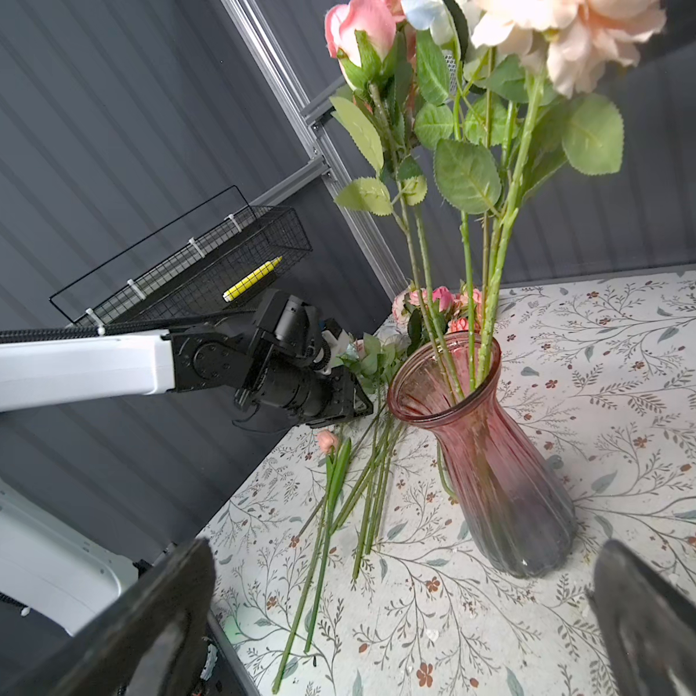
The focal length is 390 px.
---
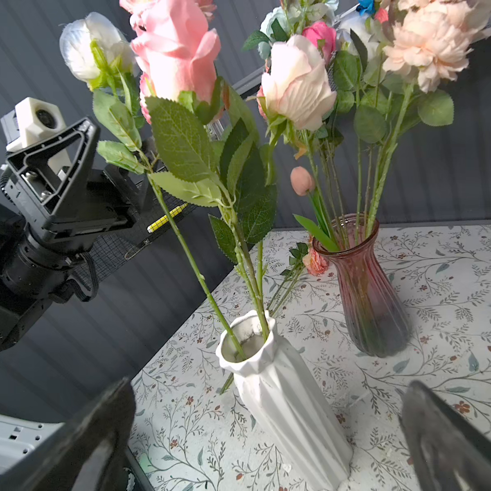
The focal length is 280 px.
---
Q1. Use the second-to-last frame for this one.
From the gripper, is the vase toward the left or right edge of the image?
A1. right

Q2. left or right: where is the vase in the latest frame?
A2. right

